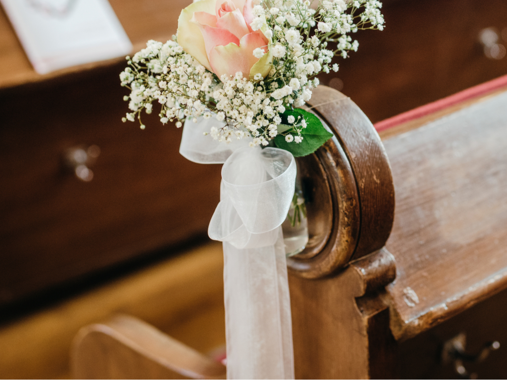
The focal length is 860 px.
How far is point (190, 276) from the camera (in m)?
1.538
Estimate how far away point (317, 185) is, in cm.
68.3
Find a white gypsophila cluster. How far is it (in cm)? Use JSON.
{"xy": [288, 48], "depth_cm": 63.2}
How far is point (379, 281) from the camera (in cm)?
67.4
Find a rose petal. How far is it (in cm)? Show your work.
Pixel: (194, 31)
Edges: (193, 57), (196, 1)
Size in the image = √((196 - 193)² + (57 - 1)²) = 56 px
True size ≈ 4.1 cm
Depth = focal length · true size / size in the image = 860 · 4.1 / 56 = 63.0 cm
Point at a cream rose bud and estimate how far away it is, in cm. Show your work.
Pixel: (226, 34)
Edges: (199, 0), (263, 77)
Size in the image = √((263 - 199)² + (77 - 0)²) = 100 px
True size ≈ 7.2 cm
Depth = focal length · true size / size in the image = 860 · 7.2 / 100 = 61.9 cm
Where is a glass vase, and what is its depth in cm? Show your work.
Pixel: (295, 224)
Edges: (293, 255), (298, 178)
Size in the image = √((298 - 293)² + (255 - 178)²) = 77 px
True size ≈ 6.4 cm
Depth = focal length · true size / size in the image = 860 · 6.4 / 77 = 71.5 cm
